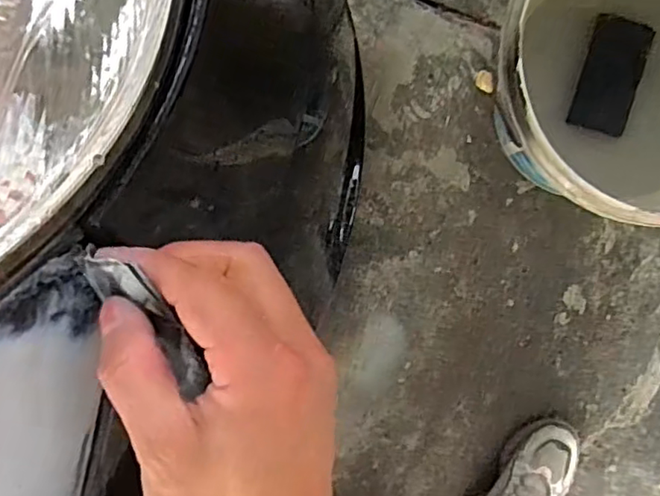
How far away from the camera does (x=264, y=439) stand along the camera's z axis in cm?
19.7

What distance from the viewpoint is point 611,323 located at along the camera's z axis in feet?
2.81

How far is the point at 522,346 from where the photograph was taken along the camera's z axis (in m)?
0.88

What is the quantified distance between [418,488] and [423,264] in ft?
1.20

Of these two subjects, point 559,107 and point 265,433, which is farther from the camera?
point 559,107

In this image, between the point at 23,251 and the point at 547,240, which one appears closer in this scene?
the point at 23,251

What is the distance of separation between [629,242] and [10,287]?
0.83 m

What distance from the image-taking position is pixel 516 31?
0.51 m

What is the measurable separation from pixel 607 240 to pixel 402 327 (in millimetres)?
337

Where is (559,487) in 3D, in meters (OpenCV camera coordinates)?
(0.343, 0.358, 0.850)

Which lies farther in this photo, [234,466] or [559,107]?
[559,107]

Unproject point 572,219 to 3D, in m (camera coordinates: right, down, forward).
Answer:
(0.359, -0.041, 0.840)

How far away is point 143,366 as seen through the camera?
8.40 inches

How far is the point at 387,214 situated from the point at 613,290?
0.36 m

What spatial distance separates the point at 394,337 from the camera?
3.029 ft

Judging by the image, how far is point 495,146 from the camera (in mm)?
858

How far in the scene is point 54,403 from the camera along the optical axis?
0.24 meters

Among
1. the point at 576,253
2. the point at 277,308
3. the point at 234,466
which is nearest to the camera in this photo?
the point at 234,466

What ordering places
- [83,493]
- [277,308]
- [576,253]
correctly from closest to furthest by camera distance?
[277,308] < [83,493] < [576,253]

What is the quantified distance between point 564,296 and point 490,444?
264mm

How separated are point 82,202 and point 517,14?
0.43 m

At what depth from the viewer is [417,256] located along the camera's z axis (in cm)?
90.3

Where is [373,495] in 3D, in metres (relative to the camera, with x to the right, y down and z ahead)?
(0.072, 0.403, 0.958)
